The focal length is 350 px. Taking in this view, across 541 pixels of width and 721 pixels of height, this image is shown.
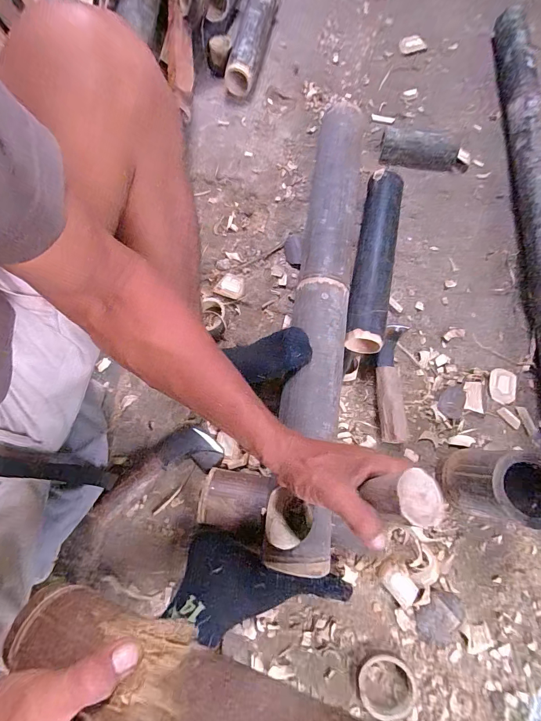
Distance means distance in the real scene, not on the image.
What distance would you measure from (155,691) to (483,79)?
3.892 feet

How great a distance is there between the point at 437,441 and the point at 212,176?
704 mm

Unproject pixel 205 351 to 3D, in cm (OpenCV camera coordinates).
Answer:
(-6.1, -0.8, 32.3)

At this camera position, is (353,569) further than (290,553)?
Yes

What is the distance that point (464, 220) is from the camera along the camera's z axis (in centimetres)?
72.8

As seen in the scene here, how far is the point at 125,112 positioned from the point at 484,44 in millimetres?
1024

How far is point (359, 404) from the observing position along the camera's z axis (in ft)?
1.989

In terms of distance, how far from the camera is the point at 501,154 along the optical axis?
0.737 m

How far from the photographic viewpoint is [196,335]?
322mm

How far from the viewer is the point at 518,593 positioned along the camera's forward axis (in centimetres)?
52.6

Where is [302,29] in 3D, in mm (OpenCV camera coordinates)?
(83, -869, 912)

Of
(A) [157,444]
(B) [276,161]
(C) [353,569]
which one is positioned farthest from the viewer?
(B) [276,161]

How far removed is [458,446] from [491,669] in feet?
1.018

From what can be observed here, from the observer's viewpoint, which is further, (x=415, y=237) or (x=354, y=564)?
(x=415, y=237)

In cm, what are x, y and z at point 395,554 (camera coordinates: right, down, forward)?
(19.0, 29.5, 53.0)

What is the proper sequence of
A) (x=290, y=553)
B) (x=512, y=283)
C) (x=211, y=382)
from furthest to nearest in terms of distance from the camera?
(x=512, y=283) → (x=290, y=553) → (x=211, y=382)

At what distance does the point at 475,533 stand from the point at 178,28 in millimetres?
1181

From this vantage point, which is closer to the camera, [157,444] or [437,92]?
[157,444]

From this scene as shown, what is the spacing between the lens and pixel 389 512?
0.268m

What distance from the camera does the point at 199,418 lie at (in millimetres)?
602

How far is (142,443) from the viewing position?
0.588 m

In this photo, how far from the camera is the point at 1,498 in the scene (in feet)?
1.202

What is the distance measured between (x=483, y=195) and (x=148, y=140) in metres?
0.721
